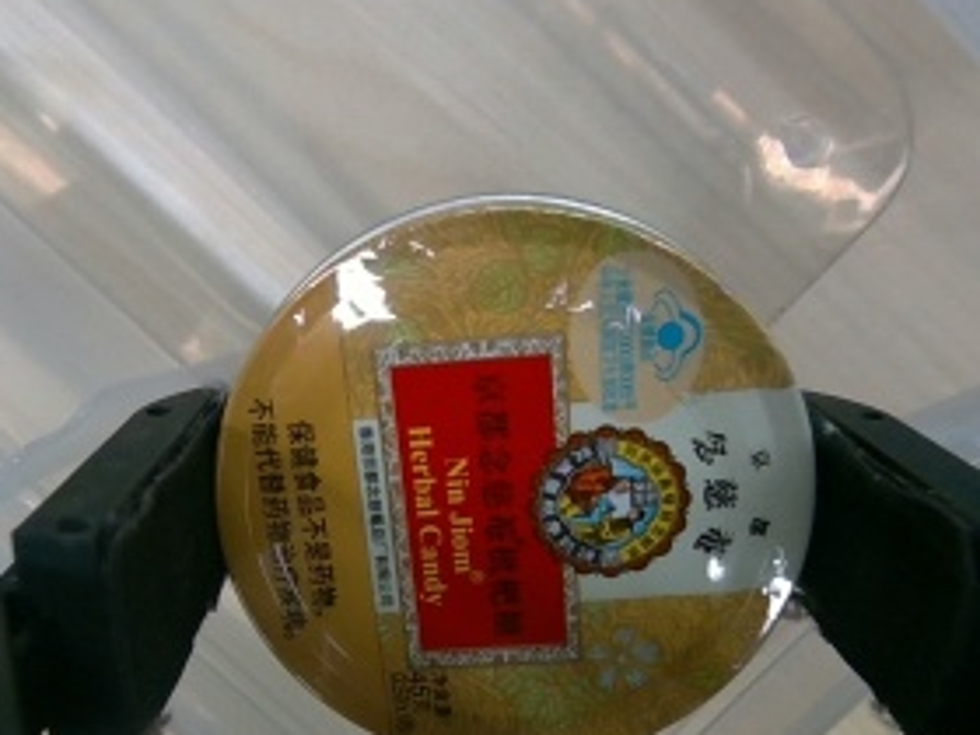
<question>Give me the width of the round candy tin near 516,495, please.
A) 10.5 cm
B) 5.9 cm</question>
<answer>B</answer>
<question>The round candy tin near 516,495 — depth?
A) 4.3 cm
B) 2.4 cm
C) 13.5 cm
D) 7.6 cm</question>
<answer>D</answer>
